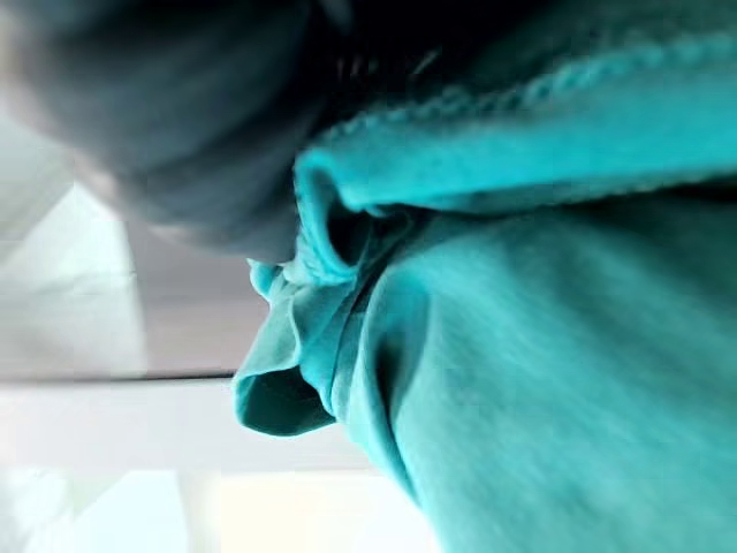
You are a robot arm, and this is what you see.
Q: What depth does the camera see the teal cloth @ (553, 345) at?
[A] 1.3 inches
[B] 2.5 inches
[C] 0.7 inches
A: B
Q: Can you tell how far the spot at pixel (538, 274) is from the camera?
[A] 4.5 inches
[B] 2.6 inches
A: B
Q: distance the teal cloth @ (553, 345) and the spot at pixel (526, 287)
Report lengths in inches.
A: 0.5 inches
